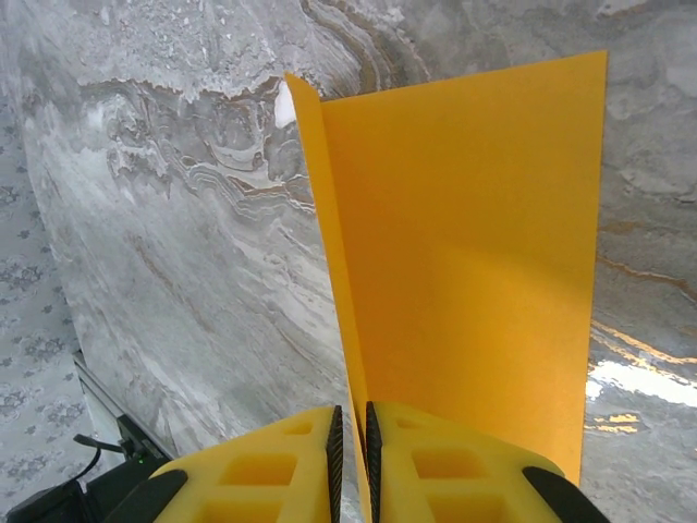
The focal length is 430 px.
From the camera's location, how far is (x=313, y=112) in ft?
0.487

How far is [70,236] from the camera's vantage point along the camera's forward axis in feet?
1.530

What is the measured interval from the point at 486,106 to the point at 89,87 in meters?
0.313

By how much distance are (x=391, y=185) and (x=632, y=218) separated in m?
0.068

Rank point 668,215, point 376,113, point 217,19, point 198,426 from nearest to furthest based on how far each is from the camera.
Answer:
point 668,215, point 376,113, point 217,19, point 198,426

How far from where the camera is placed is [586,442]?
121mm

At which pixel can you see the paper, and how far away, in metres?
(468,240), 0.126 metres

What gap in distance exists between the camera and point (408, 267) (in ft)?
0.474

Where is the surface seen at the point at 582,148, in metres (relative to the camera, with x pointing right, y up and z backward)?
(0.055, 0.027, -0.100)

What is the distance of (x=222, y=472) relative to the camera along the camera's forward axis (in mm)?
65

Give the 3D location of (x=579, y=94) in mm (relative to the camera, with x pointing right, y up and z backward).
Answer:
(53, 39, -98)

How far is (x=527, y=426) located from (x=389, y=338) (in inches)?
2.16

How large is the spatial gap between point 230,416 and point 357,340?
0.167 m

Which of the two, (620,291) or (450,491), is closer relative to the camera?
(450,491)

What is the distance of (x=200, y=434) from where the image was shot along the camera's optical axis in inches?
13.64

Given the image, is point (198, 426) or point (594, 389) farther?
point (198, 426)

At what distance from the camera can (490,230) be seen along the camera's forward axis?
0.121 metres

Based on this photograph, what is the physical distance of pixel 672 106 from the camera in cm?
8.8
